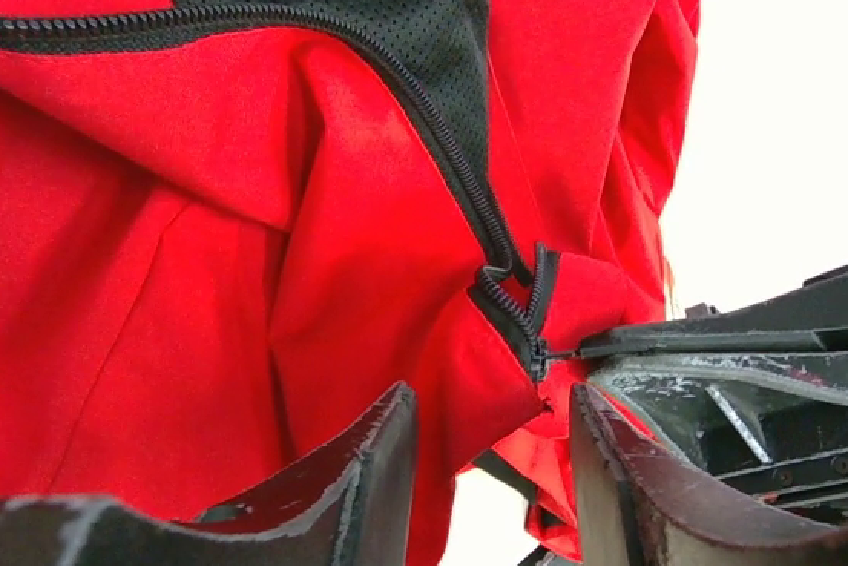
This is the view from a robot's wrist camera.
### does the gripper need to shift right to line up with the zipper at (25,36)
No.

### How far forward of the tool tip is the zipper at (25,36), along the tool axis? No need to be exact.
Estimated 1in.

